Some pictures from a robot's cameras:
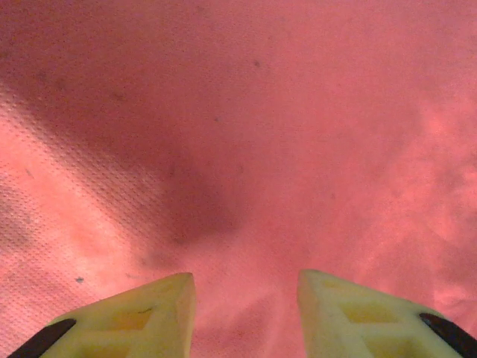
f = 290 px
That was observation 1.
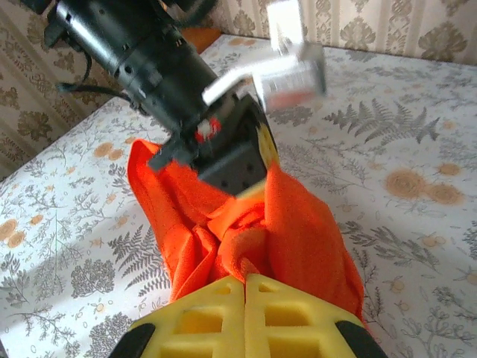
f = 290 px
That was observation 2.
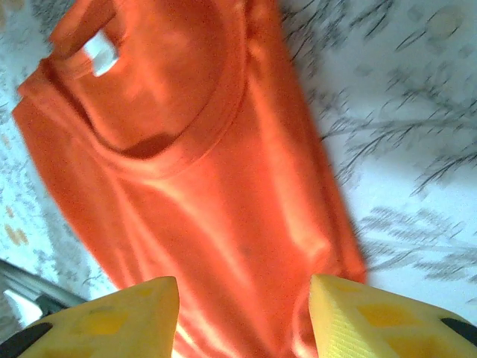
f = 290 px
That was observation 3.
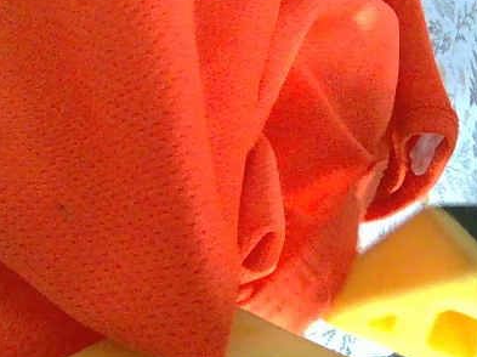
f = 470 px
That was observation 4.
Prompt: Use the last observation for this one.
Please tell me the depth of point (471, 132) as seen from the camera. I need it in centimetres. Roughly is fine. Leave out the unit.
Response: 55

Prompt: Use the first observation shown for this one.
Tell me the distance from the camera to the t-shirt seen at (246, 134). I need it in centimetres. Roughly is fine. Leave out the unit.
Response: 14

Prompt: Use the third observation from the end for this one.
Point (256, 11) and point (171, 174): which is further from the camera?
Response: point (256, 11)

